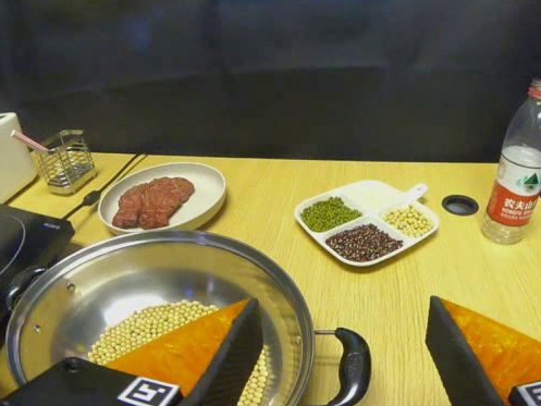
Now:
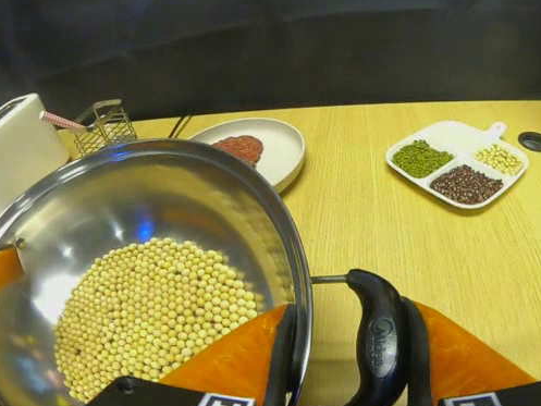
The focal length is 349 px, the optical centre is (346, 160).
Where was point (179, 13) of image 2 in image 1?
[144, 57]
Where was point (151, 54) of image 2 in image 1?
[118, 92]
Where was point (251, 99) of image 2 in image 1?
[198, 144]
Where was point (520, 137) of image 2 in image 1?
[446, 200]
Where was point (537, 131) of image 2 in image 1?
[466, 194]
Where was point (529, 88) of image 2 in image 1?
[468, 151]
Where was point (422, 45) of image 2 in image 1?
[360, 102]
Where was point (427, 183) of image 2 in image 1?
[324, 238]
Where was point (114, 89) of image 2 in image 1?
[84, 121]
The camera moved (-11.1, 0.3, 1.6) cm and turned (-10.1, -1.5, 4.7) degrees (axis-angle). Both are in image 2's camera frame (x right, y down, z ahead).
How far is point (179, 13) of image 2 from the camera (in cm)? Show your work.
In image 1: (144, 57)
Lens distortion: too large to triangulate
Estimated depth ≈ 56.2 cm
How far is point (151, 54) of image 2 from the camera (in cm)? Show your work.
In image 1: (118, 92)
Lens distortion: too large to triangulate
Estimated depth ≈ 61.6 cm
